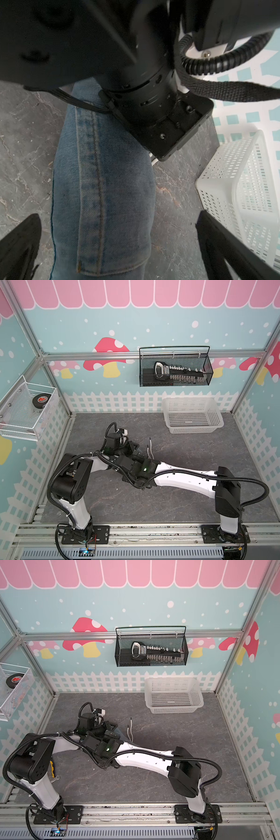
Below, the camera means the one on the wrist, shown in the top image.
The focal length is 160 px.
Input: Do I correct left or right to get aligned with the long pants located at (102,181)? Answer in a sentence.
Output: Relative to the end effector, the long pants located at (102,181) falls on the left.
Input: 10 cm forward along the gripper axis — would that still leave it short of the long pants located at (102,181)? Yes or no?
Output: no
